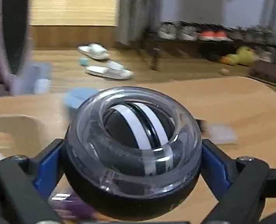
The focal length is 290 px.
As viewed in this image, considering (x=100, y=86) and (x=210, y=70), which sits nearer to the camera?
(x=100, y=86)

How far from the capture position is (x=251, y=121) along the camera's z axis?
444mm

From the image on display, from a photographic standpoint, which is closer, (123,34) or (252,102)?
(252,102)

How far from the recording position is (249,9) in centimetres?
216.9

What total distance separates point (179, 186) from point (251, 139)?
1.052 feet

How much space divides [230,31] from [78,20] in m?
1.207

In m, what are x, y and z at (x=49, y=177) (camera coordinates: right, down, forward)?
(-0.038, 0.029, 0.119)

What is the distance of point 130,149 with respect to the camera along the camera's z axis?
11.6 centimetres

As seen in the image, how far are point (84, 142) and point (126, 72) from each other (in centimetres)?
163.8

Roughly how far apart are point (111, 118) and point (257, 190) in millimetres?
72

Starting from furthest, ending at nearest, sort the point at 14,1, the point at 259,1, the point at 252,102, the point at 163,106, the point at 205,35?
the point at 259,1 → the point at 205,35 → the point at 14,1 → the point at 252,102 → the point at 163,106

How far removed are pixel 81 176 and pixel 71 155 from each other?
1.2cm

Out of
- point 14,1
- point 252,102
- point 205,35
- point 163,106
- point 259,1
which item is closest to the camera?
point 163,106

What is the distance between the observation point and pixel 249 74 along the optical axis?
1.939 metres

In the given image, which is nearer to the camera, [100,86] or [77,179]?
[77,179]

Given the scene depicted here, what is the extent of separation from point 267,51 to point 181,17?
73.9cm

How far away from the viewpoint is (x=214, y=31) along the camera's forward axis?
6.437 ft

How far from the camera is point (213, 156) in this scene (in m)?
0.123

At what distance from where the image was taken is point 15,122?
0.930 ft

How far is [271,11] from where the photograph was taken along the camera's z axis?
2088 mm

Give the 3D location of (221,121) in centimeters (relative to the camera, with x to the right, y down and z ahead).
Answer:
(12.9, 1.7, 43.9)

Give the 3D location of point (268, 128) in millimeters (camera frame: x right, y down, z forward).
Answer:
(206, 30, 429)

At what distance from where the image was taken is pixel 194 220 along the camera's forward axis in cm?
27.7
